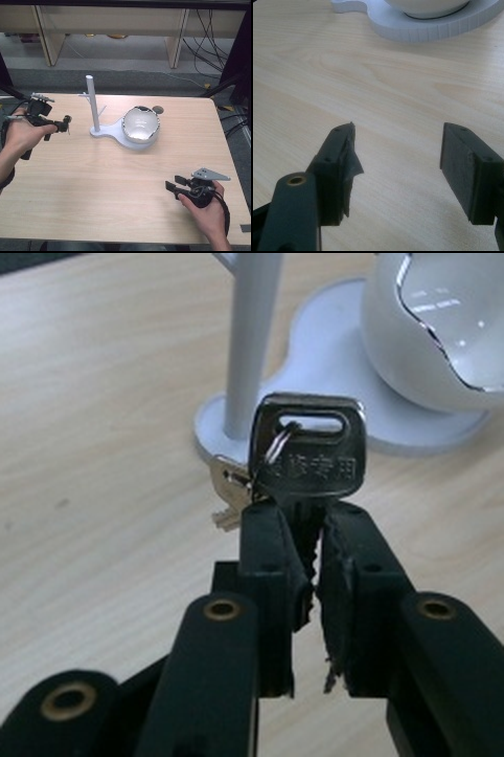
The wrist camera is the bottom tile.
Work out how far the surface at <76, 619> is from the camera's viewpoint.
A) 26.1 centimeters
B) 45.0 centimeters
A)

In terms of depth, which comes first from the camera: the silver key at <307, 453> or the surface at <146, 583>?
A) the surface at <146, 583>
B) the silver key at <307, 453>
B)

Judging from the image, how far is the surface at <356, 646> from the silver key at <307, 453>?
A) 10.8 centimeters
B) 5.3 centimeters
B)

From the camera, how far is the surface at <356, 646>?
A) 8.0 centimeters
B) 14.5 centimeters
A)

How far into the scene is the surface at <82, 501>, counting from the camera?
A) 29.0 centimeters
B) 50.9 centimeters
A)

